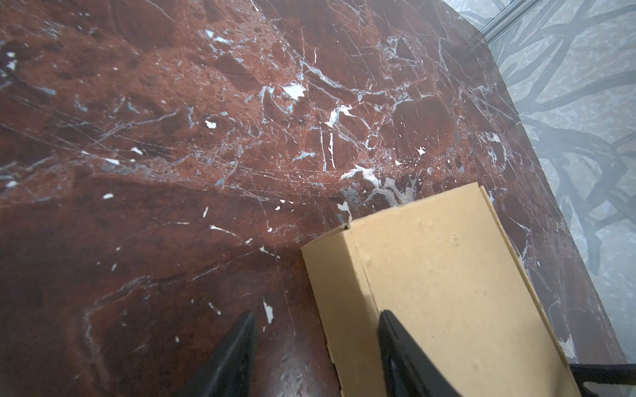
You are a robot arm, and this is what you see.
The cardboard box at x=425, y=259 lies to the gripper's right.
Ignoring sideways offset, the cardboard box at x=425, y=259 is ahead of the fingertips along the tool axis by 0.03 metres.
